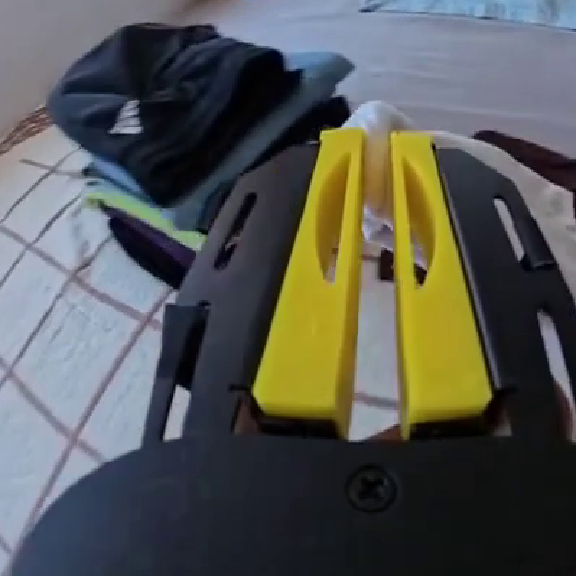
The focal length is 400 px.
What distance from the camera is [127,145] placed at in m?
0.402

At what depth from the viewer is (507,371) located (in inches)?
2.46

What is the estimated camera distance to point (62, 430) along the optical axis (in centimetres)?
48.4

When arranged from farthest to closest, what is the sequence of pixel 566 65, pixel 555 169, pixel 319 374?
pixel 566 65, pixel 555 169, pixel 319 374

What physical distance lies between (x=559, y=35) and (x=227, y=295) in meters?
1.270

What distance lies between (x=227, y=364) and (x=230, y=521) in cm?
2.8

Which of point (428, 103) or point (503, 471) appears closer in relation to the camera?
point (503, 471)

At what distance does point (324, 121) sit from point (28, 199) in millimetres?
703

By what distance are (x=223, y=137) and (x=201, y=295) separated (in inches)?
14.60

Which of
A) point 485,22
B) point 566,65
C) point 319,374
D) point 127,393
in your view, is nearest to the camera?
point 319,374

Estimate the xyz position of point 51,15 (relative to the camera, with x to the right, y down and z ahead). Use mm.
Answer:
(-842, -812, 1036)

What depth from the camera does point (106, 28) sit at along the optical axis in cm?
121.8

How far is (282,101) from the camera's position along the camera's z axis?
437 mm

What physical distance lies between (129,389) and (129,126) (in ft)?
1.022

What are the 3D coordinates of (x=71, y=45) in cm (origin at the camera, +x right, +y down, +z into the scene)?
(-79.3, -75.8, 114.3)

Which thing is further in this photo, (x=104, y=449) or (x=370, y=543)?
(x=104, y=449)

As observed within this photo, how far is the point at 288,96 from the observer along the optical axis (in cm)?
44.0

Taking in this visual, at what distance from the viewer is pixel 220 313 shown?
3.11 inches

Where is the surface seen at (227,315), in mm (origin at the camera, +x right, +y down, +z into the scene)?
(-12, 5, 78)

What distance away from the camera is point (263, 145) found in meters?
0.445

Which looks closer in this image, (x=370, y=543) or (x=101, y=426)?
(x=370, y=543)

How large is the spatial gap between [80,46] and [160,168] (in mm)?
1203

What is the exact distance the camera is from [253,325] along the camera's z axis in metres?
0.077
